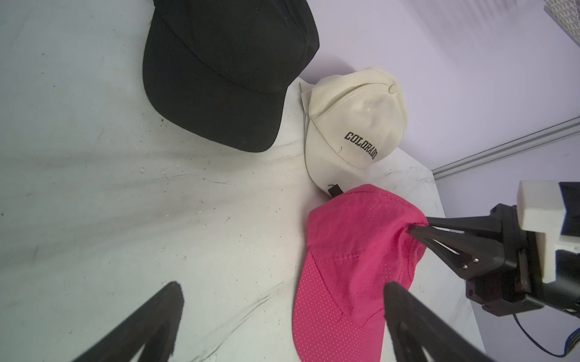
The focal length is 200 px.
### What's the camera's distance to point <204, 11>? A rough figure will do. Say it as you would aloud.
eight inches

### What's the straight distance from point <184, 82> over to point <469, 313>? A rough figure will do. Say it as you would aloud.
thirty-one inches

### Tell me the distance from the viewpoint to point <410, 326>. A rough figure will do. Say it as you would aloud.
three inches

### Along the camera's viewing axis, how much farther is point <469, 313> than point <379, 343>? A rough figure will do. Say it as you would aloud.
nine inches

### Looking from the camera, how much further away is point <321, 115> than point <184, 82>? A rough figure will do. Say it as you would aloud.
five inches

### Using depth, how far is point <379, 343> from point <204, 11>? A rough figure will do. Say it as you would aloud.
eighteen inches

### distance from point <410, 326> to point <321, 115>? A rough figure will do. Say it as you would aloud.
thirteen inches

